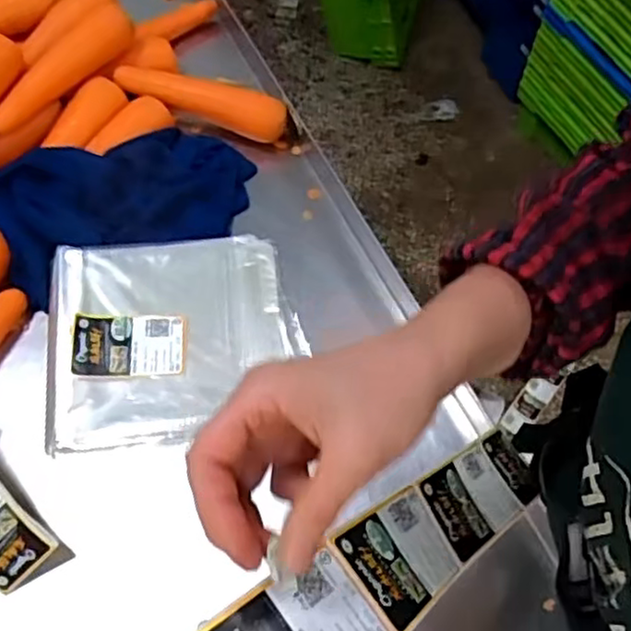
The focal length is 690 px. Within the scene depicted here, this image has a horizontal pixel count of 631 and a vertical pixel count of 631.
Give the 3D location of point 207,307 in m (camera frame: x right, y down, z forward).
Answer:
(-0.103, -0.007, 0.657)

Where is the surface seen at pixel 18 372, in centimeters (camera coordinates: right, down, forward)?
(-27.6, 5.3, 64.2)

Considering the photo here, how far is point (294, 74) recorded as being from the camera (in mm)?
2497

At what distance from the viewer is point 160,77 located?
771mm

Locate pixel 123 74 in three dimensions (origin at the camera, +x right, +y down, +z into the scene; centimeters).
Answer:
(-21.3, -26.7, 76.6)

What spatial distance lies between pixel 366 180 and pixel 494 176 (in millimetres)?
389

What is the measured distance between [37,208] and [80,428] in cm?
22.3

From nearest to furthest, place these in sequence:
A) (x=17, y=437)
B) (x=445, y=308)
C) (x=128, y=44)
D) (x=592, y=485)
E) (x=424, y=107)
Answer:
(x=445, y=308), (x=592, y=485), (x=17, y=437), (x=128, y=44), (x=424, y=107)

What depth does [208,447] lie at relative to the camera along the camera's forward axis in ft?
0.963

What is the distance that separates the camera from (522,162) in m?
2.131

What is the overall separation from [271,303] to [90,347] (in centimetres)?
17.1

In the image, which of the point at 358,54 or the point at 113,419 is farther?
the point at 358,54

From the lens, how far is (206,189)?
72.3 centimetres

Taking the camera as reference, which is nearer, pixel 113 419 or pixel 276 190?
pixel 113 419

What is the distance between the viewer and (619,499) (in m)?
0.357

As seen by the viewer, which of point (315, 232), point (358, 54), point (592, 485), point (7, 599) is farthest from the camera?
point (358, 54)

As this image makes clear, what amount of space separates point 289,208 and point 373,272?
4.99 inches

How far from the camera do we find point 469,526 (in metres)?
0.460

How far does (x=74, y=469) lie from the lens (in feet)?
1.943

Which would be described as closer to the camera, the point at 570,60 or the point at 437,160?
the point at 570,60

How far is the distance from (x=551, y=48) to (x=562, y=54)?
0.052 meters

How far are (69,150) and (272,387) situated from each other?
0.491 meters

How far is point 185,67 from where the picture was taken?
0.873 metres
